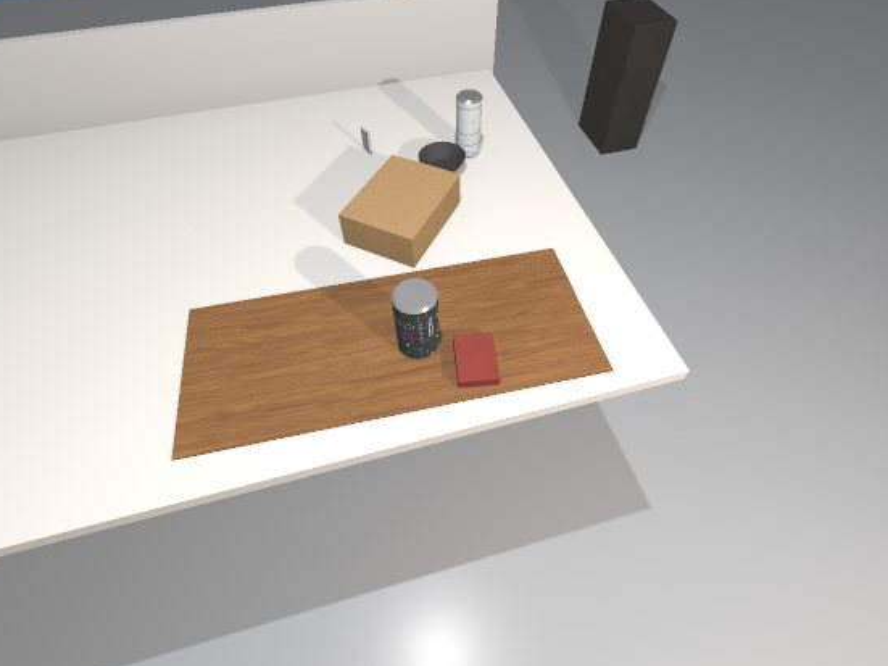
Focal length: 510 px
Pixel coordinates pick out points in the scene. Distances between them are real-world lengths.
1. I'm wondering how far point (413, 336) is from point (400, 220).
about 0.244 m
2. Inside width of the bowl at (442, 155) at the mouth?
about 0.094 m
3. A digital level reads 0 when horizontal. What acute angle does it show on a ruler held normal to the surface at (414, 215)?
about 90 deg
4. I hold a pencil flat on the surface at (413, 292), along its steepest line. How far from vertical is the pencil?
about 90 deg
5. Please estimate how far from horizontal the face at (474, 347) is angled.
about 0 deg
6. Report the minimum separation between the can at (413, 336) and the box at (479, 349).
about 0.021 m
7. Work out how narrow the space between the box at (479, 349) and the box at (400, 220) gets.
about 0.174 m
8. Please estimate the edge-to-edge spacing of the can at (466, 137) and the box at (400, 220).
about 0.137 m
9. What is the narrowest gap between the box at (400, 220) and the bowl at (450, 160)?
about 0.036 m
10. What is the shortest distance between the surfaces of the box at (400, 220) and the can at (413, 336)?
about 0.129 m
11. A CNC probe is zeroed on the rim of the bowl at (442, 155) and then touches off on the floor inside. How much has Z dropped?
about 0.028 m
